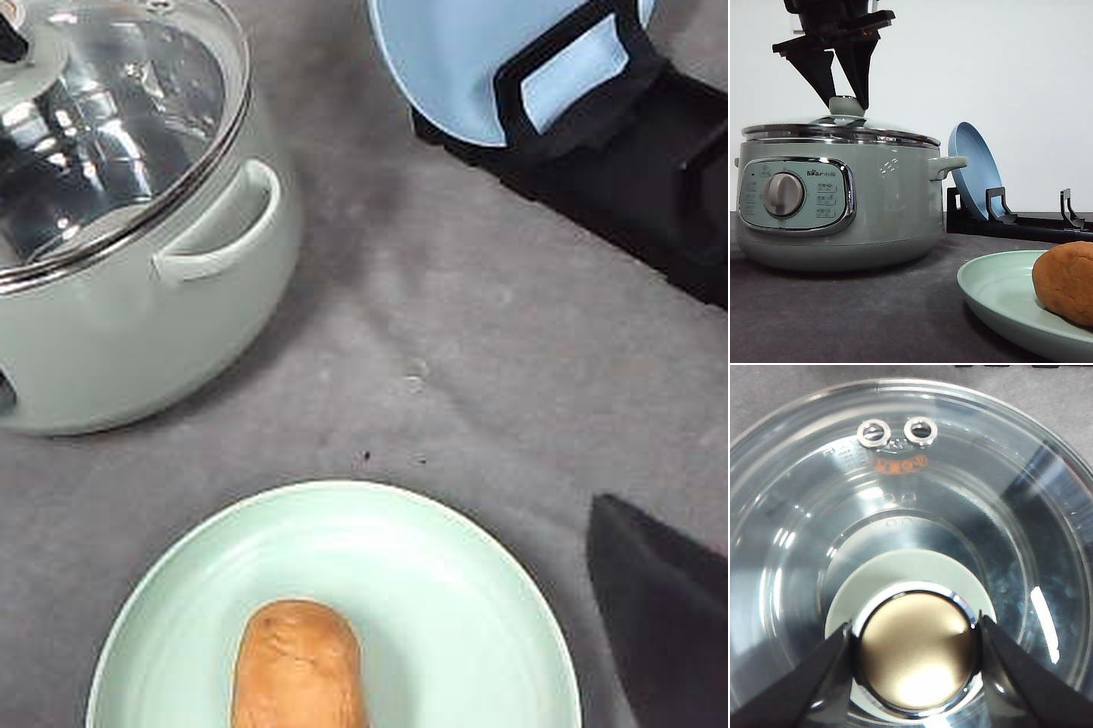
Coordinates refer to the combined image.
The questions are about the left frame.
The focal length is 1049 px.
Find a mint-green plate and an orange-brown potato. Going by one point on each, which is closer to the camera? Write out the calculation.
Mint-green plate: pixel (482, 607), depth: about 44.5 cm
Orange-brown potato: pixel (301, 717), depth: about 39.5 cm
Compare the depths: 39.5 < 44.5
Closer: orange-brown potato
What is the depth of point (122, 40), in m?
0.591
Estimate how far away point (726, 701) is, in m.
0.088
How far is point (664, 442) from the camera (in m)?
0.485
